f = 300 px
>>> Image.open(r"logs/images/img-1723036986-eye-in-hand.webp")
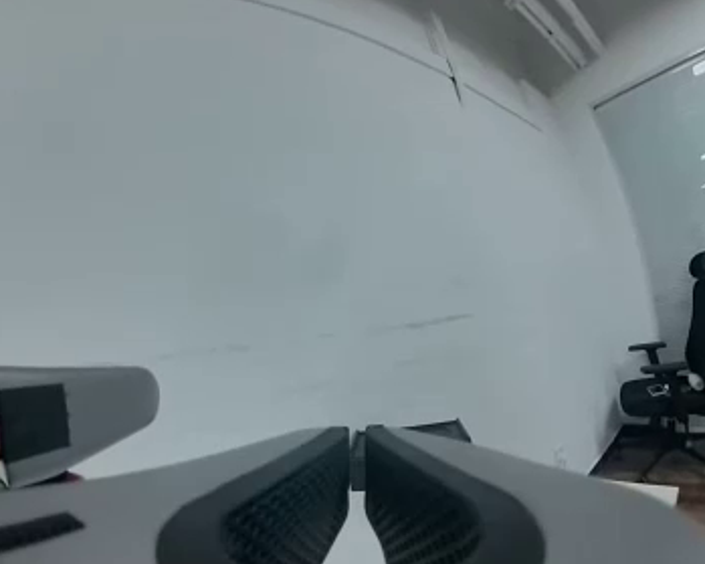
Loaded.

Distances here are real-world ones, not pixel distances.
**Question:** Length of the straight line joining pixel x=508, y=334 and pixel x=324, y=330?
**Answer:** 28.9in

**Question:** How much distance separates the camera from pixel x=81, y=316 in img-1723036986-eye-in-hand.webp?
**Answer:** 16.6in

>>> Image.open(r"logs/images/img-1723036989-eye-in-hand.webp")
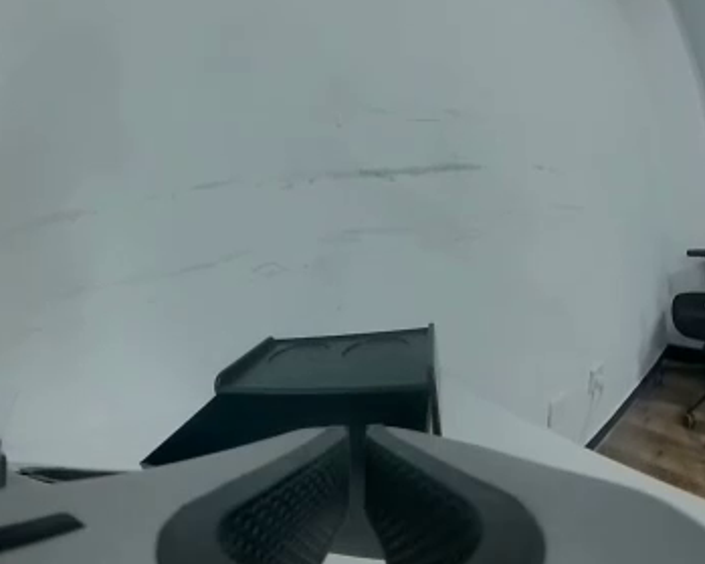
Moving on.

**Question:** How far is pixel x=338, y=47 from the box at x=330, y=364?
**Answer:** 19.4in

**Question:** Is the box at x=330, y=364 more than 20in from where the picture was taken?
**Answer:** Nope

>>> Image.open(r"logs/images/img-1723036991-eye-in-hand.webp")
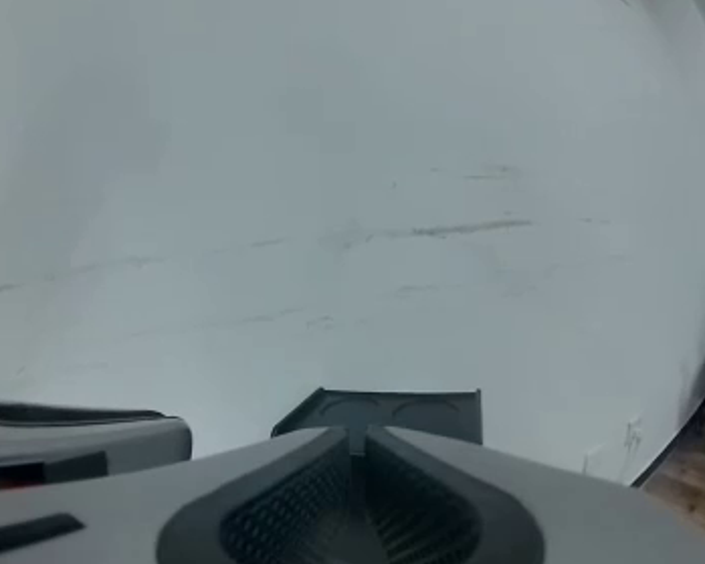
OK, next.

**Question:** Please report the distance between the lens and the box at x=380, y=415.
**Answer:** 14.2in

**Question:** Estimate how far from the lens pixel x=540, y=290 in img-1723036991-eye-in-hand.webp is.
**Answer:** 22.9in

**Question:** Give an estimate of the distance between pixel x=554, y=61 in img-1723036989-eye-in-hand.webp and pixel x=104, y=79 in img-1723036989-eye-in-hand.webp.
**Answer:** 43.0in

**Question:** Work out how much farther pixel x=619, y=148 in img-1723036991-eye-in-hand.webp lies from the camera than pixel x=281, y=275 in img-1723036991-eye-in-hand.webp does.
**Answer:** 10.8in

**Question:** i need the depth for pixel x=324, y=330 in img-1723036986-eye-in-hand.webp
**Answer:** 26.1in

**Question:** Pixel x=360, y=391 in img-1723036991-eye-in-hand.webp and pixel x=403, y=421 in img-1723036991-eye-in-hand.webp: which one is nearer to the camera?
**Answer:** Pixel x=403, y=421 in img-1723036991-eye-in-hand.webp

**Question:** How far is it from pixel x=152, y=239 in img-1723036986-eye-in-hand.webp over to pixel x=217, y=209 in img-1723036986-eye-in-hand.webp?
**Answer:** 5.6in

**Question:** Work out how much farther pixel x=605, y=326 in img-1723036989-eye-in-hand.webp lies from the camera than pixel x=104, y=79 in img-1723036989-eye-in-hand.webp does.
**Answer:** 23.5in

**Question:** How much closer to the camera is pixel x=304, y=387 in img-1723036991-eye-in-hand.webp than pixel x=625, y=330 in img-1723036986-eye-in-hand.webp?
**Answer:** 49.3in

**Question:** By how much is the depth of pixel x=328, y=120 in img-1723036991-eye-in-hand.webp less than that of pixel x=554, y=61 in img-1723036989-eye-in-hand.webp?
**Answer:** 10.1in

